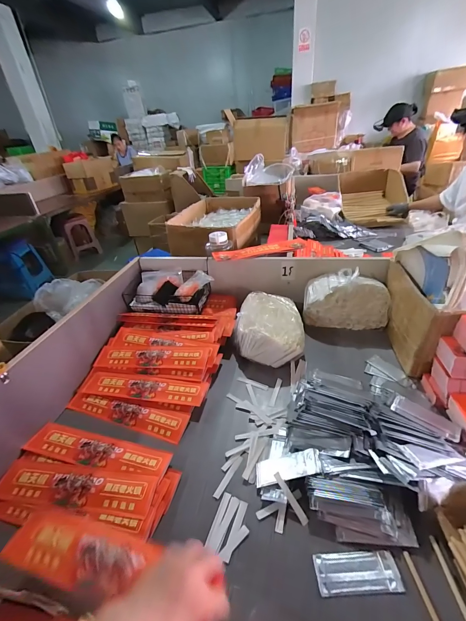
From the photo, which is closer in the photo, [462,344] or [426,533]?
[426,533]

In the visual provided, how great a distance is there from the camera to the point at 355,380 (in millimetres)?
738

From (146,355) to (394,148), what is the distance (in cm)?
206.2

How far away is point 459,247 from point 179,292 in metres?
0.736

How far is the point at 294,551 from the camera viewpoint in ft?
1.516

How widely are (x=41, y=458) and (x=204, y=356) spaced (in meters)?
0.423

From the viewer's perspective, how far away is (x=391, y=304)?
839 mm

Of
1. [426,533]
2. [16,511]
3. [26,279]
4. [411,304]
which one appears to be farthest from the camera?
[26,279]

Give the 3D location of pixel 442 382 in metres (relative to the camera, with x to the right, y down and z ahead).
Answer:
(0.480, 0.166, 0.647)

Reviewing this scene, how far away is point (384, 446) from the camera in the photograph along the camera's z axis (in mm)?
514

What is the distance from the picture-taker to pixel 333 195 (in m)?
1.610

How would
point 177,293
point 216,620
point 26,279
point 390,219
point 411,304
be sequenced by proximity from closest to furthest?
point 216,620 → point 411,304 → point 177,293 → point 390,219 → point 26,279

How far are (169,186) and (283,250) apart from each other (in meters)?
1.946

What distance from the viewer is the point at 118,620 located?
270mm

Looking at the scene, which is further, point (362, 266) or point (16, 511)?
point (362, 266)

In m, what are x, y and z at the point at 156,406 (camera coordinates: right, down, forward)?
(-0.192, 0.242, 0.713)

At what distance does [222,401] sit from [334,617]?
0.414 meters

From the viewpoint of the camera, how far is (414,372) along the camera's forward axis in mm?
724

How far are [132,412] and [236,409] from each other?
10.32 inches

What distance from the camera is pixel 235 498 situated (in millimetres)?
534

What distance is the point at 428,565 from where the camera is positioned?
435 mm

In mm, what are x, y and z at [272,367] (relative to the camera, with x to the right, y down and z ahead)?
(112, 160, 792)

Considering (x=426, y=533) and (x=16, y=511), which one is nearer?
(x=426, y=533)
